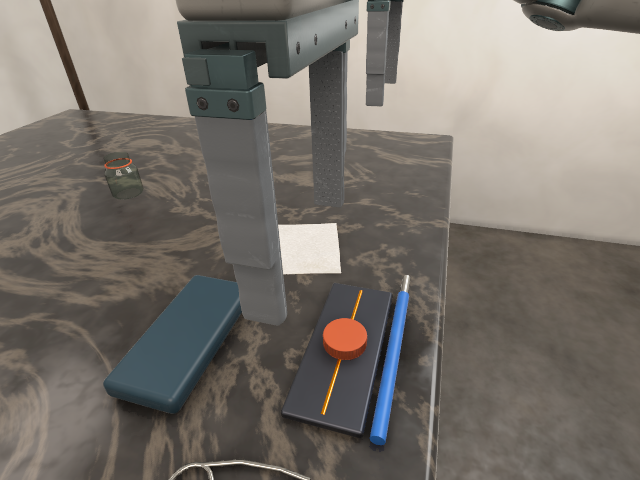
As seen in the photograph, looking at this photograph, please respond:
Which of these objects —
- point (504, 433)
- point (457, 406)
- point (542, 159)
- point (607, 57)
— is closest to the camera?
point (504, 433)

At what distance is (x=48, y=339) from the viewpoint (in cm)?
52.8

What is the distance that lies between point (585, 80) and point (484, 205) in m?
0.666

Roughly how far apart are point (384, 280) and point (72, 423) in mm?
432

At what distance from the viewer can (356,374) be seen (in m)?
0.454

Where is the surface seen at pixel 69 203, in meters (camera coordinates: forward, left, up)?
(0.845, 0.537, 0.078)

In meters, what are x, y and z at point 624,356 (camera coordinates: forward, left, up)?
(1.368, -1.057, -0.404)

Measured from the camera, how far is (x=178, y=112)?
221.3 centimetres

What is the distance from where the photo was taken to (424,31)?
1.655m

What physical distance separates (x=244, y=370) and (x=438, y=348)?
0.243m

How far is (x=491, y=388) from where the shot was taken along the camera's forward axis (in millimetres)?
1280

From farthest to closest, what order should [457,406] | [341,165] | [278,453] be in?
1. [457,406]
2. [278,453]
3. [341,165]

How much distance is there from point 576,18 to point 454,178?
1.410 m

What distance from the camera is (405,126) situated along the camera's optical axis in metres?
1.896

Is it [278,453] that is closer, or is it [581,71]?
[278,453]

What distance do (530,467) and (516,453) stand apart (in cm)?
4.4

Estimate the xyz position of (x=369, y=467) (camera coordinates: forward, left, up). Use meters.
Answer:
(0.381, -0.048, -0.220)

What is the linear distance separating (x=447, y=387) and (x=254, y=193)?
1.305 metres

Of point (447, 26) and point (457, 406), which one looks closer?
point (457, 406)

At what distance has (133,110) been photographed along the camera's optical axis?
2292 mm

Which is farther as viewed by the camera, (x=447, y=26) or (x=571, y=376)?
(x=447, y=26)

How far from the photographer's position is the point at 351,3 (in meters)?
0.228

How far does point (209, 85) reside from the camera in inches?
5.82
